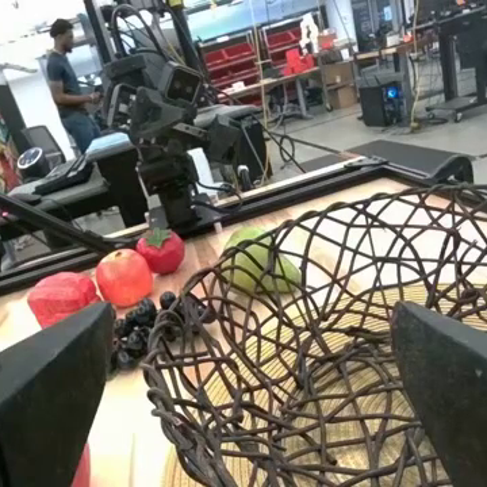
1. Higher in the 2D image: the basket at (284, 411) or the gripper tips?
the gripper tips
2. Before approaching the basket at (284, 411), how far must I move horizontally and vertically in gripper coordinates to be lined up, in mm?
right: 40 mm, then down: 159 mm
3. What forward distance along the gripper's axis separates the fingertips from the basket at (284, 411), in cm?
15 cm
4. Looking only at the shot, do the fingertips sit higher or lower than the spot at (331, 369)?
higher
